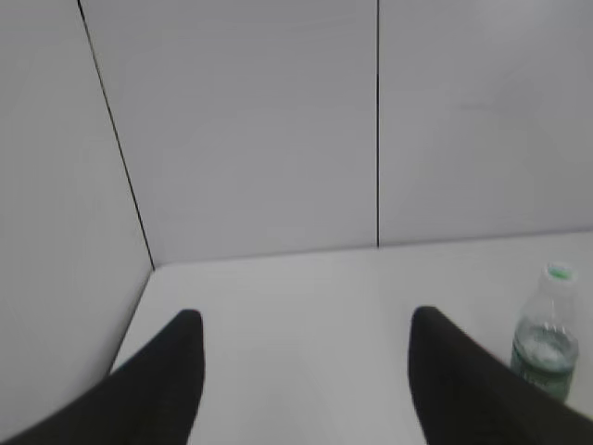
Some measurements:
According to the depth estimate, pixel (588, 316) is 24.3 inches from the camera.
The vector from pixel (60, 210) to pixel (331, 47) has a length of 16.2 inches.
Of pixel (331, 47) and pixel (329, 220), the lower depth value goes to pixel (331, 47).
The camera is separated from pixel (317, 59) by 25.5 inches.
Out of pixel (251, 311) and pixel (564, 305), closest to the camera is pixel (564, 305).
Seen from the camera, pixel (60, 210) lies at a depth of 21.8 inches.
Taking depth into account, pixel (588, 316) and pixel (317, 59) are 20.0 inches apart.
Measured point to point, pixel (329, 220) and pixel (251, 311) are 7.9 inches apart.
